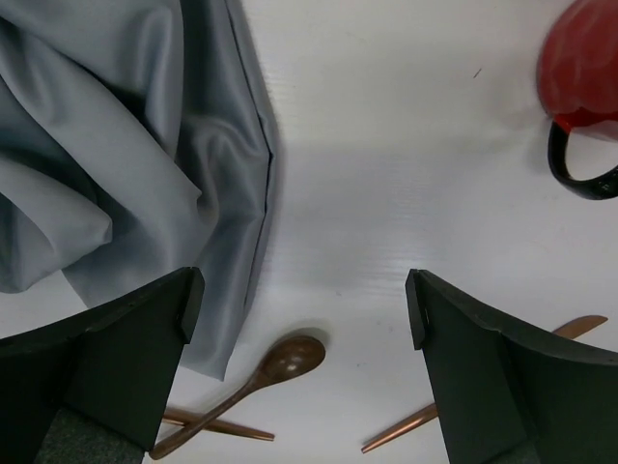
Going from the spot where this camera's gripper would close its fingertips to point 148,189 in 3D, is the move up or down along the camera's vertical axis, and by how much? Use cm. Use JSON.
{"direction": "up", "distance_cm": 3.7}

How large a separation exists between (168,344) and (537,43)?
0.798 ft

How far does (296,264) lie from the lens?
0.247 metres

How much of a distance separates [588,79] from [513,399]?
0.175 metres

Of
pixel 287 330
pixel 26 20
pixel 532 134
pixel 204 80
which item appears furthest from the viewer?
pixel 287 330

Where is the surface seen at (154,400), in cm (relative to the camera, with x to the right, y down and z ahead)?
(-5.0, 5.2, 11.4)

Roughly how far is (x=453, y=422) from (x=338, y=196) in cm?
15.2

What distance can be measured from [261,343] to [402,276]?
110 millimetres

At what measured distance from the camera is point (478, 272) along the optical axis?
26.1 cm

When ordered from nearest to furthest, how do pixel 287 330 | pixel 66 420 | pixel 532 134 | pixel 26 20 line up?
pixel 66 420 < pixel 26 20 < pixel 532 134 < pixel 287 330

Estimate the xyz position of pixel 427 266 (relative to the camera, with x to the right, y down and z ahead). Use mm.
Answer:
(74, 25, 256)

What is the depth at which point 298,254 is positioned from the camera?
0.806 feet

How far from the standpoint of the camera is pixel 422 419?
0.979 feet

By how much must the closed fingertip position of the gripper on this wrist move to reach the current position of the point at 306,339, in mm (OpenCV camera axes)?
(-2, 57, 111)

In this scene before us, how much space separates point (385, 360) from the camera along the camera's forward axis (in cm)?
28.1

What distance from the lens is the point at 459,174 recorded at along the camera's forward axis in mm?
236

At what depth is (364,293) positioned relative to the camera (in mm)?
260

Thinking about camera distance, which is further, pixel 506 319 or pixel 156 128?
pixel 156 128

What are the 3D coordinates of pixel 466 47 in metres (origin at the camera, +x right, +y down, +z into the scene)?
(0.084, -0.102, 0.212)

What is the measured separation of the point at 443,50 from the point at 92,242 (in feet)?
0.687

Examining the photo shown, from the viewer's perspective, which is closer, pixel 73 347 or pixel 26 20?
pixel 73 347

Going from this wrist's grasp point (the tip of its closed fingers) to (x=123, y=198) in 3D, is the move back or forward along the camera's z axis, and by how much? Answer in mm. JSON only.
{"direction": "forward", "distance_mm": 30}

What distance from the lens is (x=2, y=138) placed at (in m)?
0.165

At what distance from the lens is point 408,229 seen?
9.68 inches

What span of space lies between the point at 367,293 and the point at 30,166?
7.93 inches

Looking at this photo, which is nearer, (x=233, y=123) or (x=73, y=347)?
(x=73, y=347)

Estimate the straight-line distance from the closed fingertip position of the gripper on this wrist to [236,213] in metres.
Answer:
0.094
